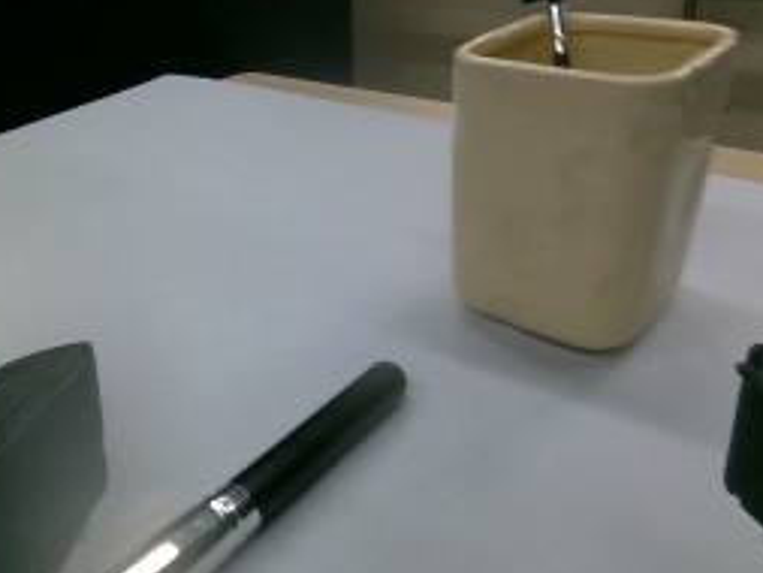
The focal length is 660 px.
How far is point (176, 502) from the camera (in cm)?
21.5
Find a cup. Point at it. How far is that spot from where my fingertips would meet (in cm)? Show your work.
Where the fingertips would meet: at (406, 359), depth ≈ 11.2 cm
Cup: at (580, 137), depth ≈ 20.8 cm
Forward = object depth − fingertip depth = 20.8 − 11.2 = 9.6 cm
Right of the fingertips ≈ 6.3 cm
Down from the fingertips ≈ -6.5 cm
Total distance = √(forward² + right² + down²) = √(9.6² + 6.3² + (-6.5)²) = 13.2 cm
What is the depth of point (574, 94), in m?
0.202
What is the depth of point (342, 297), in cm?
30.5
